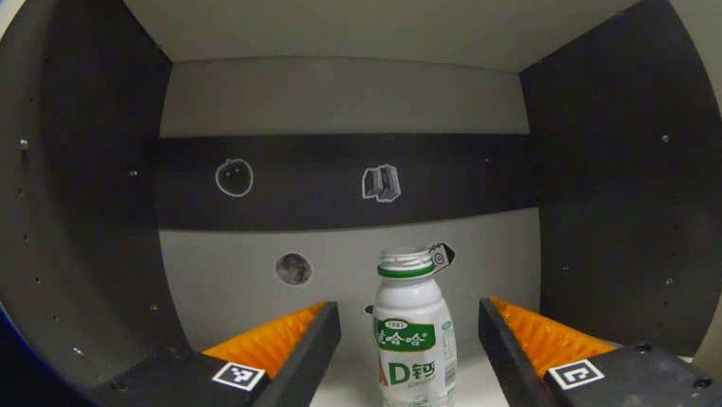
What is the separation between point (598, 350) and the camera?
74 millimetres

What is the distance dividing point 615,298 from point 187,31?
1.945 ft

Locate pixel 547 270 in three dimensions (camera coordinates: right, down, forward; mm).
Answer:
(263, 122, 374)

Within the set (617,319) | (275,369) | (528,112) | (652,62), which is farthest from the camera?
(528,112)

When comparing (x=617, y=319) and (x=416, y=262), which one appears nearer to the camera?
(x=416, y=262)

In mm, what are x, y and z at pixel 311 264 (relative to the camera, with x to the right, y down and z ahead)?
(-57, 79, 335)

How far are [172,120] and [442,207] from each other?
13.80 inches

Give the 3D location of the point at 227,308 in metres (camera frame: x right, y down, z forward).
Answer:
(-0.163, 0.147, 0.323)

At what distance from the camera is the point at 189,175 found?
0.310 m

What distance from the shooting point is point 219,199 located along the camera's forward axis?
31.7cm

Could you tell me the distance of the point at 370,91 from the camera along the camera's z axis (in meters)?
0.341

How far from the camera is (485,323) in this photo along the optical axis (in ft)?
0.442

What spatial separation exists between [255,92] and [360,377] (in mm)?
406

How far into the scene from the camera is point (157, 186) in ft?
0.991

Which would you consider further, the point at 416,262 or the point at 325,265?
the point at 325,265

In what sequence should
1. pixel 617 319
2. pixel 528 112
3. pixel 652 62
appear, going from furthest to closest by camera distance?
pixel 528 112 > pixel 617 319 > pixel 652 62

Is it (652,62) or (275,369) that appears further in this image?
(652,62)

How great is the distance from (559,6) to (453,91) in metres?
0.189

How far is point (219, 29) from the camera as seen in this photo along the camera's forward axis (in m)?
0.248

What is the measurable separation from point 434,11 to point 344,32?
10.1 centimetres

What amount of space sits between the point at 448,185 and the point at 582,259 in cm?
20.9

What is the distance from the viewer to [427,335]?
0.184 m

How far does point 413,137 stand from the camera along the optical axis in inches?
13.66
